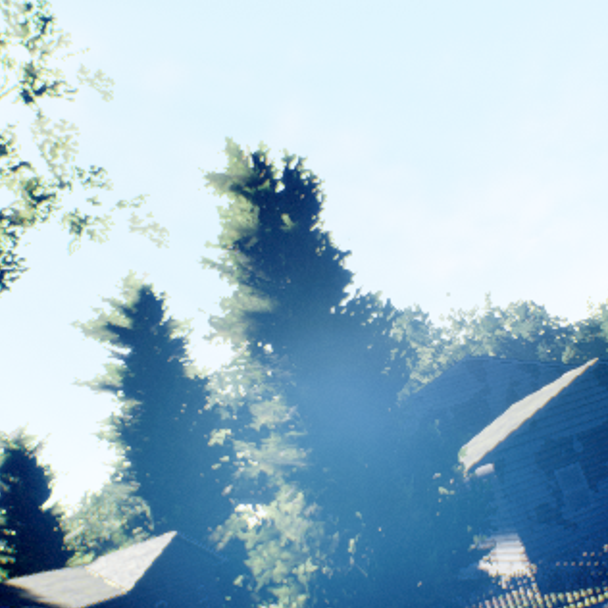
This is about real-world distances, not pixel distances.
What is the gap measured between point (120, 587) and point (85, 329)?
850 inches

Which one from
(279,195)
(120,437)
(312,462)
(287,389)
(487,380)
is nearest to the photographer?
(312,462)

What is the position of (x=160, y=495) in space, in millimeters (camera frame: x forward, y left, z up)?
(41716, 9227, -12916)

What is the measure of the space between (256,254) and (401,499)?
8.26m

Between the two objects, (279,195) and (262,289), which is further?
(279,195)

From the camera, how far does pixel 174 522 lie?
3869 cm

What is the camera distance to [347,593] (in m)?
14.9

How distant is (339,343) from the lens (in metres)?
17.3

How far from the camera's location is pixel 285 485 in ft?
61.8

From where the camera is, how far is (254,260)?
19.1 metres

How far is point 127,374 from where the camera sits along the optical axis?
4355 centimetres

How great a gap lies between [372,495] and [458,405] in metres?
16.0

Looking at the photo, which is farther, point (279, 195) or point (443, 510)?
point (279, 195)

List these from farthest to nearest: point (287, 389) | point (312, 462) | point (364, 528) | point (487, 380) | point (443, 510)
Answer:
point (487, 380) → point (287, 389) → point (312, 462) → point (443, 510) → point (364, 528)

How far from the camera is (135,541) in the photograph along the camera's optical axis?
41.2 m

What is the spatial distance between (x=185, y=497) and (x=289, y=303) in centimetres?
2885

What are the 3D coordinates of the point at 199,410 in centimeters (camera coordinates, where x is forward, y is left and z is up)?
(4477, 714, -783)

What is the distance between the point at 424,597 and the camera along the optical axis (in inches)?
578

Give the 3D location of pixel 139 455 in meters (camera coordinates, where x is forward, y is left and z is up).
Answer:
(40.78, 10.24, -9.92)

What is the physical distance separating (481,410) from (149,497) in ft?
75.8

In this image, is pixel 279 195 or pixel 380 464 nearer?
pixel 380 464

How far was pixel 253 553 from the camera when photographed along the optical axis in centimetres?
1577

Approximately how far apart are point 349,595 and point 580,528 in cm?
867
